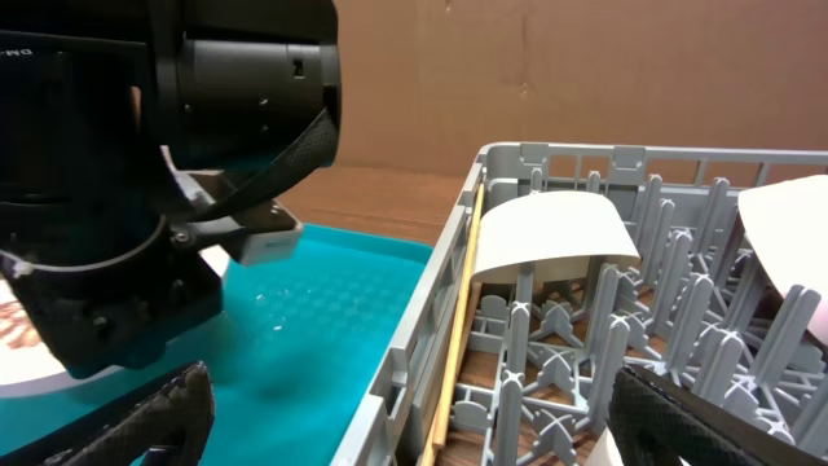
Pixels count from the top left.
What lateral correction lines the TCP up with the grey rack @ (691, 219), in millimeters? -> Best guess: 283 millimeters to the right.
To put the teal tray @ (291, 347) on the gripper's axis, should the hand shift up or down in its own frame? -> You'd move down.
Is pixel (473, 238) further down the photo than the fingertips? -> No.
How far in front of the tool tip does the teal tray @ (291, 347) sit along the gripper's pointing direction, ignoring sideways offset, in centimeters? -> 20.4 centimeters or so.
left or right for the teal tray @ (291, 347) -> Left.
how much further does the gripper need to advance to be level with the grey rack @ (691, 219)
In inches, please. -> The grey rack @ (691, 219): 12.6 inches.
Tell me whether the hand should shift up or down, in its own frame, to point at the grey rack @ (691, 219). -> It's down.
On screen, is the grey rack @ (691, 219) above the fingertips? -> Yes.
